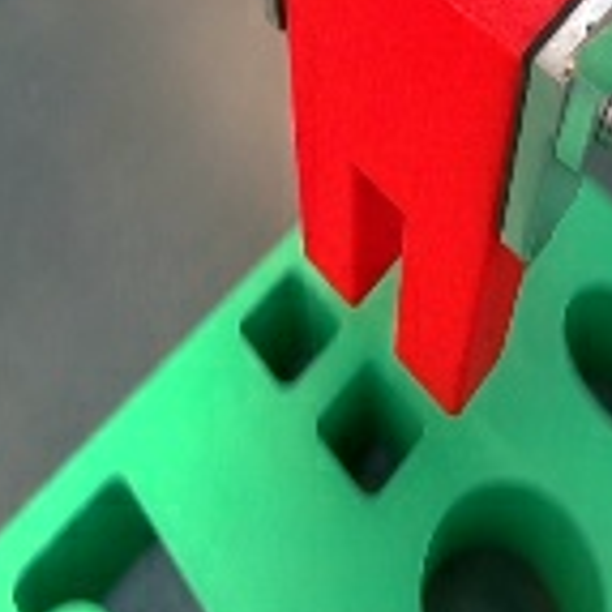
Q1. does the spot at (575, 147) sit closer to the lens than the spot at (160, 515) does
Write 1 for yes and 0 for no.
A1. 1

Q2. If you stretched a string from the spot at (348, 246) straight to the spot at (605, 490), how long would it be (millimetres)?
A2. They're about 96 millimeters apart.

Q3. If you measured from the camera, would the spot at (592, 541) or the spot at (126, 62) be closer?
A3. The spot at (592, 541), it seems.

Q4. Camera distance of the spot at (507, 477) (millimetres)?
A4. Estimated at 201 millimeters.

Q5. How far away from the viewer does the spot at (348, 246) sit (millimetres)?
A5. Approximately 182 millimeters.

